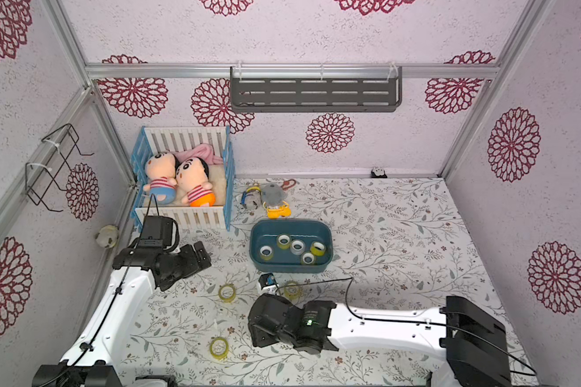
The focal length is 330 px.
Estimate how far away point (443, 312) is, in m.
0.465
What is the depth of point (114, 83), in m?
0.990
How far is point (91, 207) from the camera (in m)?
1.021
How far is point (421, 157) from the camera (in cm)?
123.8
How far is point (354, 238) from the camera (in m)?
1.068
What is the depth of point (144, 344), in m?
0.854
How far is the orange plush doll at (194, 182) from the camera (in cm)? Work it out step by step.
Endpoints: (187, 158), (200, 206)
Actual span ≈ 15.7 cm
Apparent span = sqrt((200 - 187)^2 + (206 - 158)^2) = 50 px
Distance = focal length * actual span / apparent span = 330 * 15.7 / 50 = 103.6 cm
